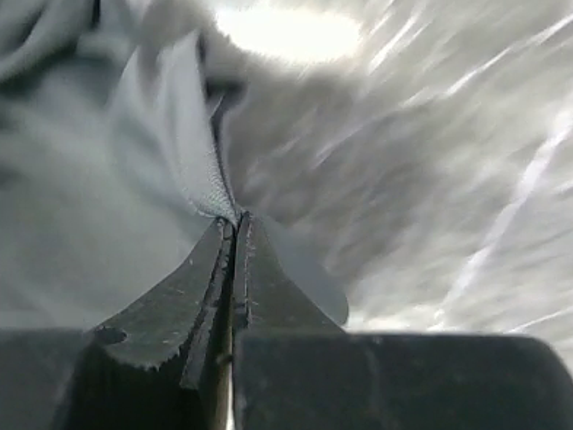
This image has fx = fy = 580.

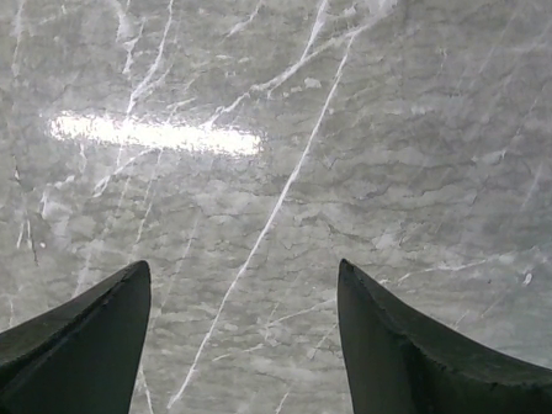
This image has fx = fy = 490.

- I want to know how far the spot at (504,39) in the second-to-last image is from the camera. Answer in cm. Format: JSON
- {"value_cm": 31.5}
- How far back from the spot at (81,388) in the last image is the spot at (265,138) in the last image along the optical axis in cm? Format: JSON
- {"value_cm": 19.3}
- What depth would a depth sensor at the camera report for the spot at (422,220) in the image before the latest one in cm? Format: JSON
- {"value_cm": 34.9}
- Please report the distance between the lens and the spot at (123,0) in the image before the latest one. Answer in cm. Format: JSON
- {"value_cm": 36.4}
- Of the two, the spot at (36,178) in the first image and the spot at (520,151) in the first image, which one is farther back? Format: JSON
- {"value": "spot at (36,178) in the first image"}
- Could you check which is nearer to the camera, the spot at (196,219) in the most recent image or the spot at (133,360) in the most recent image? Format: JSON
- {"value": "spot at (133,360) in the most recent image"}
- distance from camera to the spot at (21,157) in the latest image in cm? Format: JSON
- {"value_cm": 32.0}
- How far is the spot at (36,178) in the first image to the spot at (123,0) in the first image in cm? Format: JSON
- {"value_cm": 13.9}
